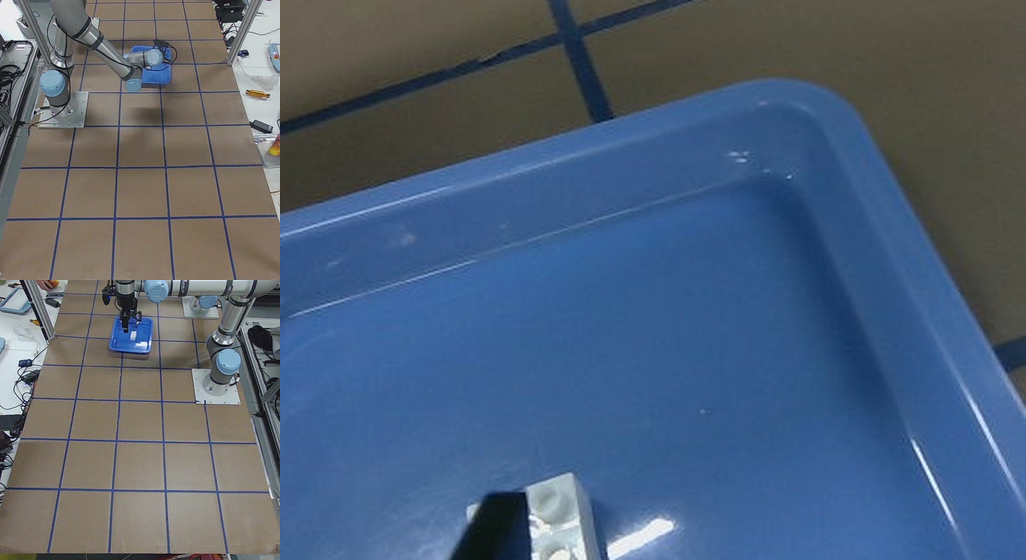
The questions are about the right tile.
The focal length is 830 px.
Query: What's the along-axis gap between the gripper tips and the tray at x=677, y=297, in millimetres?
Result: Roughly 142 millimetres.
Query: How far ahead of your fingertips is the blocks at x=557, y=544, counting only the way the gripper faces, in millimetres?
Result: Roughly 69 millimetres.
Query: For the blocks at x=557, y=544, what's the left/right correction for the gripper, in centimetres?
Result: 5.7 centimetres left.
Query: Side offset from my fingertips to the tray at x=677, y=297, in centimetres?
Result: 2.6 centimetres left.
